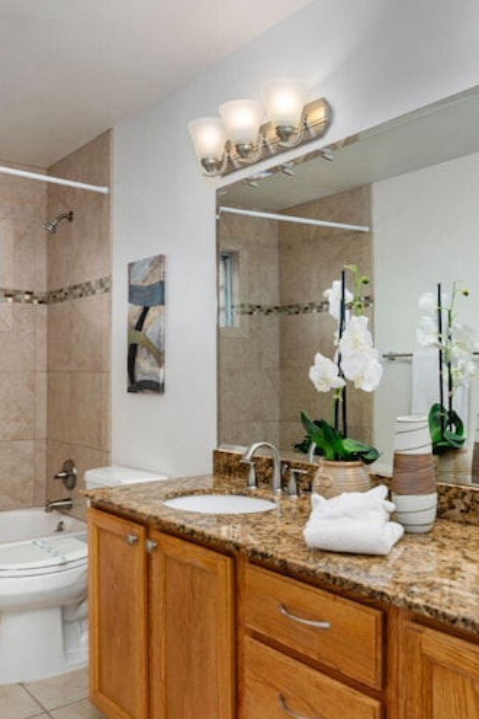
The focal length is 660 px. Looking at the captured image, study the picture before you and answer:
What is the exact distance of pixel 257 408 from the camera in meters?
2.43

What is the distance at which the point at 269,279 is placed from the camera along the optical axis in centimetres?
236

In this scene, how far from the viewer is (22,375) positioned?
3.89 m

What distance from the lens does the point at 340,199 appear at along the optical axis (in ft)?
6.91

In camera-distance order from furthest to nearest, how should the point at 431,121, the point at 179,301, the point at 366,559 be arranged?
the point at 179,301 → the point at 431,121 → the point at 366,559

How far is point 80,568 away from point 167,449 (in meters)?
0.60

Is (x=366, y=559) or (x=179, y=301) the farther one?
(x=179, y=301)

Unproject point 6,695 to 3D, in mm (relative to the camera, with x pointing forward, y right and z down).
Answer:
(2522, -888, 1282)

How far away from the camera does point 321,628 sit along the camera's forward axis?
4.32 feet

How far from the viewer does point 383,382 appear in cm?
195

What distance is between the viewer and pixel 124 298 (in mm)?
3204

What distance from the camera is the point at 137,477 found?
2899mm

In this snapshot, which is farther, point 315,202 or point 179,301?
point 179,301

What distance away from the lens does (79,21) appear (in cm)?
236

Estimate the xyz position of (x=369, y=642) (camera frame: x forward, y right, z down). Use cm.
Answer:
(121, 24, 52)

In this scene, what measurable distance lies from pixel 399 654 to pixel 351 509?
360mm

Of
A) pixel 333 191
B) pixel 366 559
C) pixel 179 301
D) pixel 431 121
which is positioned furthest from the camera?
pixel 179 301

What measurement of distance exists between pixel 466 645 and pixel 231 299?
65.3 inches

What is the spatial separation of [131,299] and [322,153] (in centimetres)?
132

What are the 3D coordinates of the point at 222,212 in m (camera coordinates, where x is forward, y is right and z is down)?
(2.56, -0.06, -0.56)

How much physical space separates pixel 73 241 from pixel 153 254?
3.02ft

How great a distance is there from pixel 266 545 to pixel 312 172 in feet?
4.16

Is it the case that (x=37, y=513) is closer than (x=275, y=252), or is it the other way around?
(x=275, y=252)
